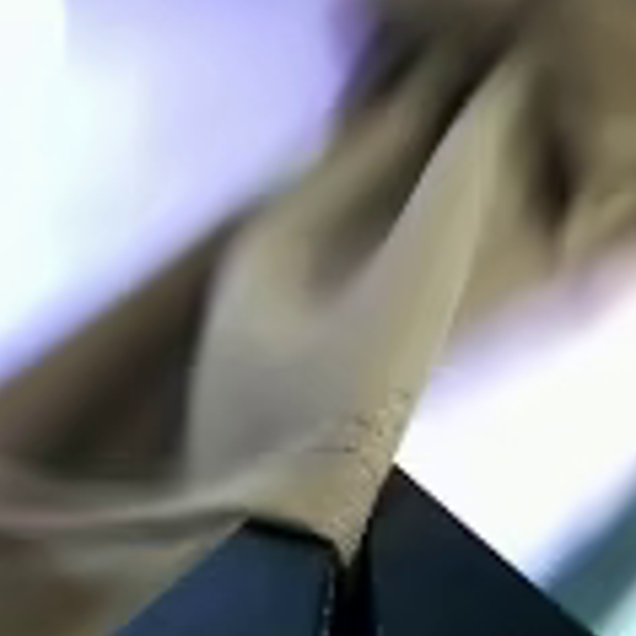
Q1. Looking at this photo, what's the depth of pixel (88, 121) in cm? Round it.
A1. Around 42 cm.

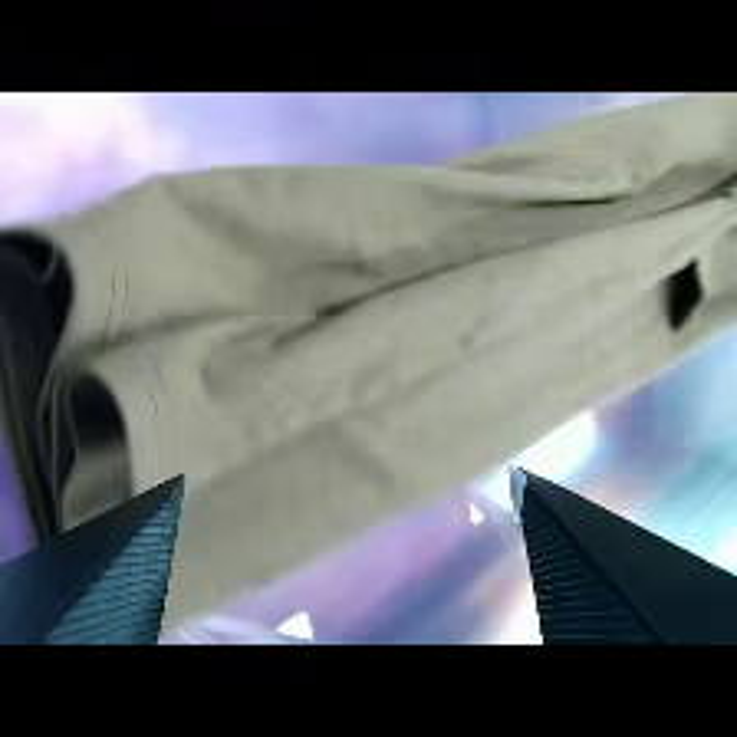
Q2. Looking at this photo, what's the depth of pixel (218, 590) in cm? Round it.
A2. Around 33 cm.

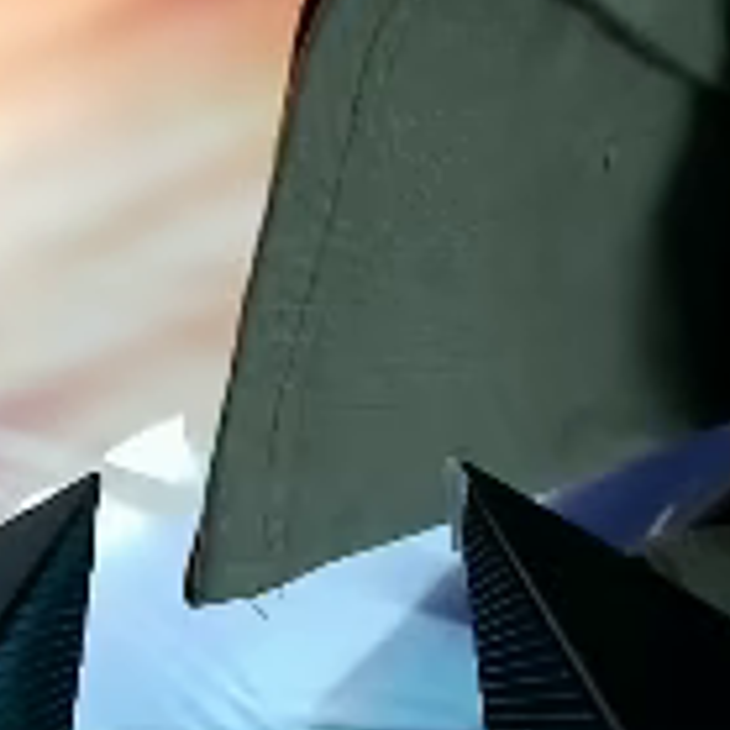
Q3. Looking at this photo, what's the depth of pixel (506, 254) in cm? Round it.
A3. Around 25 cm.

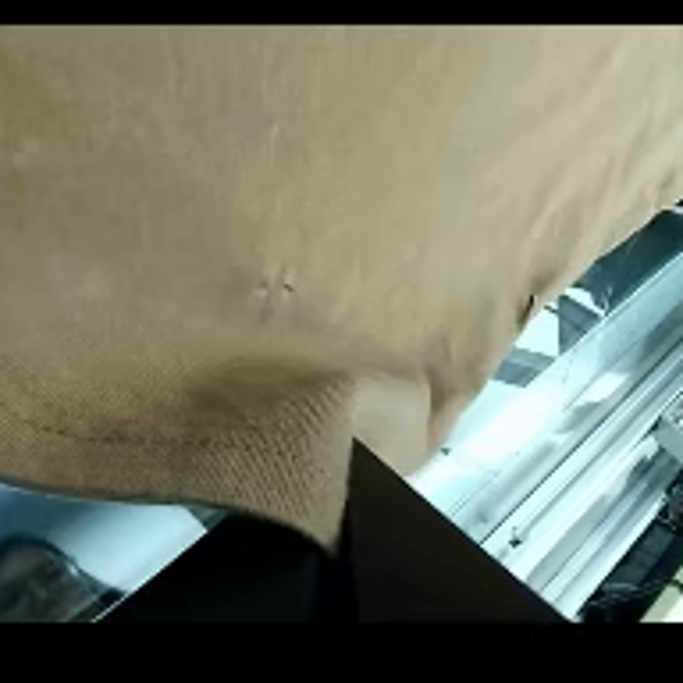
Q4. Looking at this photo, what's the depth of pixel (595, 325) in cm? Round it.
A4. Around 39 cm.

